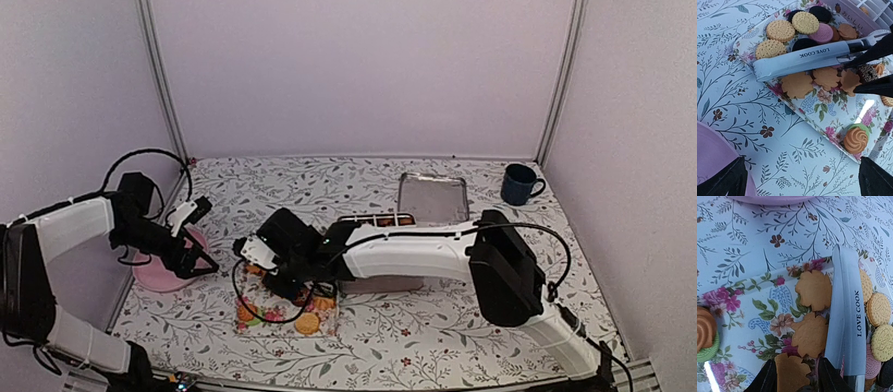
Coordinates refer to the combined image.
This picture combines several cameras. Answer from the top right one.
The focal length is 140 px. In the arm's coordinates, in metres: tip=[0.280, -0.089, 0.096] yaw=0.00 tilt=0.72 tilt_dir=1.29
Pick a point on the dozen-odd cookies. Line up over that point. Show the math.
Dozen-odd cookies: pixel (796, 84)
Going straight down, the gripper lands at: (787, 149)
Offset right in the image ≈ 0.010 m
Offset up in the image ≈ 0.089 m
Image right, in the arm's axes = (cos(yaw), sin(yaw)) = (cos(0.00), sin(0.00)) = (1.000, 0.000)
Image up, in the arm's axes = (-sin(yaw), cos(yaw)) = (0.000, 1.000)
Move = offset right × image right + offset up × image up = 0.010 × (1.000, 0.000) + 0.089 × (0.000, 1.000) = (0.010, 0.089) m
New position = tip + move = (0.280, -0.089) + (0.010, 0.089) = (0.290, 0.000) m
Length of the move = √(0.010² + 0.089²) = 0.090 m
Lined up before moving (within 0.02 m)? 0.090 ≥ 0.02, so no
